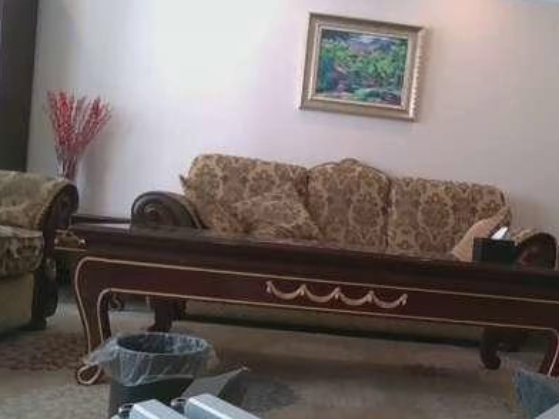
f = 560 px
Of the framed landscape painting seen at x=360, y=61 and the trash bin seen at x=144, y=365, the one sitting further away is the framed landscape painting.
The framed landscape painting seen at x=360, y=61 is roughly 0.776 metres across.
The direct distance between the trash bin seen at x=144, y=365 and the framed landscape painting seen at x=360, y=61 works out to 3.040 metres.
